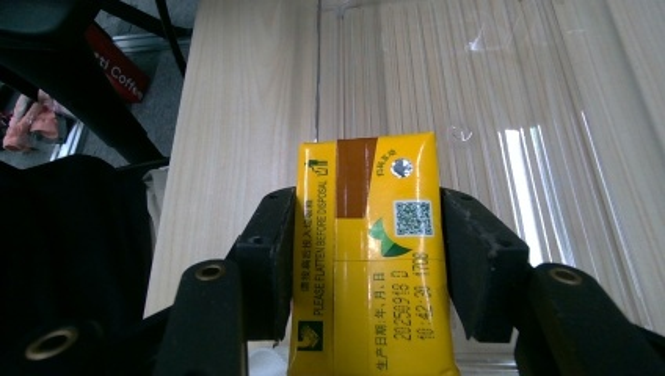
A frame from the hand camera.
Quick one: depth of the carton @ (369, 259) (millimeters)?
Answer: ~71 mm
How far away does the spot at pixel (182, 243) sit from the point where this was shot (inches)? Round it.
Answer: ~9 in
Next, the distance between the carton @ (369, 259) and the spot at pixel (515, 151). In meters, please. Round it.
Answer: ~0.18 m
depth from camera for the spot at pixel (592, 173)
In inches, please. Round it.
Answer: ~8 in
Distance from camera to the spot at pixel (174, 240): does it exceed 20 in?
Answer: nope
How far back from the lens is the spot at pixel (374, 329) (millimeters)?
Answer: ~66 mm
